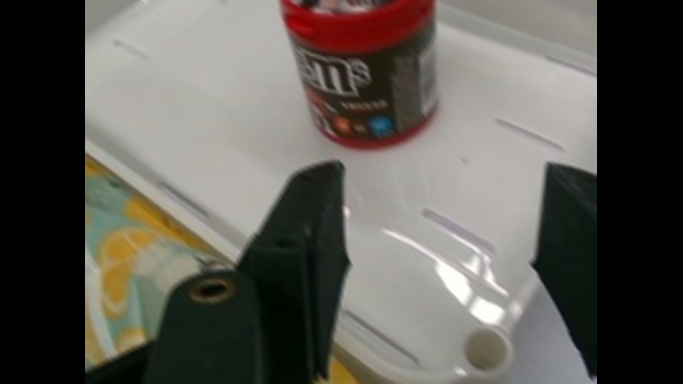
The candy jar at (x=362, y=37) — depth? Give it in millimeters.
about 196 mm
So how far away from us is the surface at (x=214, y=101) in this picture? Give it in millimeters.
about 288 mm
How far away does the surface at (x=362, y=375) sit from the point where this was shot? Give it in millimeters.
about 187 mm
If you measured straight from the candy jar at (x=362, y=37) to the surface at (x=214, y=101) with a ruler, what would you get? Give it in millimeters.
about 119 mm
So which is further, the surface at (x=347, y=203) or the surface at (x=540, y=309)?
the surface at (x=347, y=203)
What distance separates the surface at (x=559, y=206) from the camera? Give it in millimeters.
about 91 mm
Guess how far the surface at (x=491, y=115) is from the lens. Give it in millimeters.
about 249 mm
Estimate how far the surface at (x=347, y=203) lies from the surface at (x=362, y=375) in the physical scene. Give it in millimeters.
about 76 mm
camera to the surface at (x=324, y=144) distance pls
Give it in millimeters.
about 256 mm
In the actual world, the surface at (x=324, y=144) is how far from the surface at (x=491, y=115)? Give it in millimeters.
about 83 mm
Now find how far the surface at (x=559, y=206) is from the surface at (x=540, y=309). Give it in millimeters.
about 115 mm
